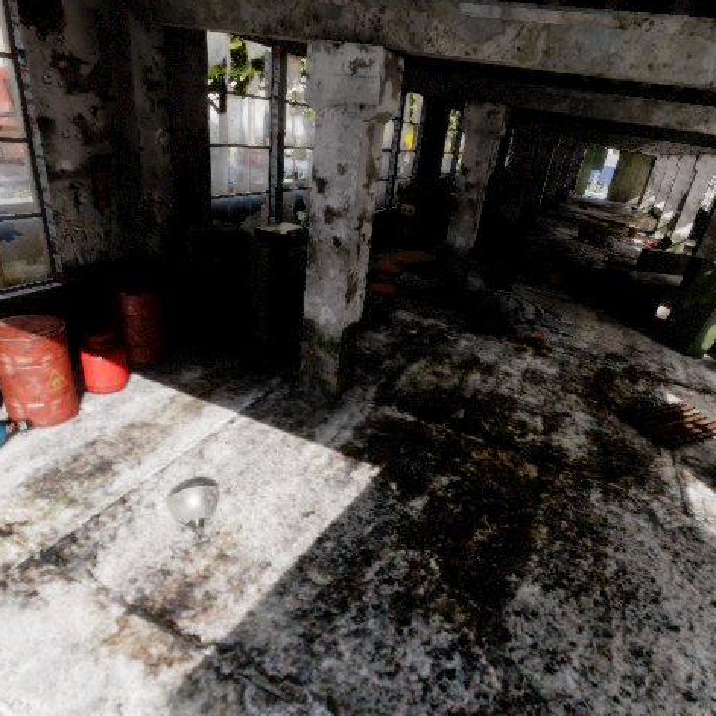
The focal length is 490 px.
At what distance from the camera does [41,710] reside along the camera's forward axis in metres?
2.96

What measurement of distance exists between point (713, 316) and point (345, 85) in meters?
8.26

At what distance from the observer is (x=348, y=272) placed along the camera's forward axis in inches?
222

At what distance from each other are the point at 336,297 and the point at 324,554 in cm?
290

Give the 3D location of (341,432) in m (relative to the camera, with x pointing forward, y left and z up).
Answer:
(5.78, 0.17, -0.89)

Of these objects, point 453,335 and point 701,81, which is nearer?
point 701,81

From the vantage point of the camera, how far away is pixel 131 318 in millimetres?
6362

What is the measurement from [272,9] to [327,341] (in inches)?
136

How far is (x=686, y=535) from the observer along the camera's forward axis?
470 centimetres

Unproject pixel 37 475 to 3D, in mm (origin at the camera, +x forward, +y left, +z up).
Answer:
(4714, 2926, -1086)

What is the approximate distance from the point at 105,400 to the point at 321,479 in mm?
2808

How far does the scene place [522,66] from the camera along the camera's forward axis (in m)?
4.36

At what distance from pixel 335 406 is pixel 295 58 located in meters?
16.6

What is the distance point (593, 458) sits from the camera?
5789mm

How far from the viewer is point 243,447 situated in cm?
535

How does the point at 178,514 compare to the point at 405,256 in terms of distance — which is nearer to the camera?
the point at 178,514

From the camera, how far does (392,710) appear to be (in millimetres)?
3055

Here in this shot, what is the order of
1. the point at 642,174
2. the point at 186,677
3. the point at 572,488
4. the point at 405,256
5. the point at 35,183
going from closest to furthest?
the point at 186,677 < the point at 572,488 < the point at 35,183 < the point at 405,256 < the point at 642,174

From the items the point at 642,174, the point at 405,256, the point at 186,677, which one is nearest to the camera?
the point at 186,677

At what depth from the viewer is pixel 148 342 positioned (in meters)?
6.58

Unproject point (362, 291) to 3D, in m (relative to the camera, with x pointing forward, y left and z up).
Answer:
(6.15, -0.08, 0.83)

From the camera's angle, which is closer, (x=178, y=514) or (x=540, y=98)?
(x=178, y=514)

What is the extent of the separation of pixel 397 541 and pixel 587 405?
4205 millimetres
